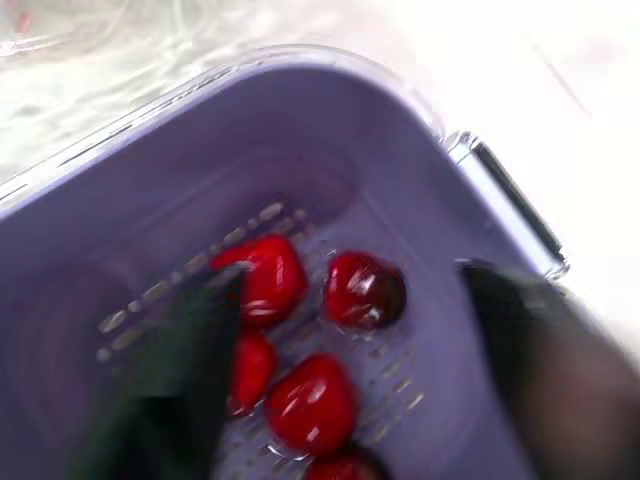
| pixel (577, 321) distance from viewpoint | 0.07 m. |
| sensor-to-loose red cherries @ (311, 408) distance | 0.14 m. |
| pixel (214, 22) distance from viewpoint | 0.18 m. |
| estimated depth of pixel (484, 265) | 0.09 m. |
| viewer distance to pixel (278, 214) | 0.16 m. |
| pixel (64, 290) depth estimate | 0.14 m. |
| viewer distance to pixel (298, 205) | 0.16 m. |
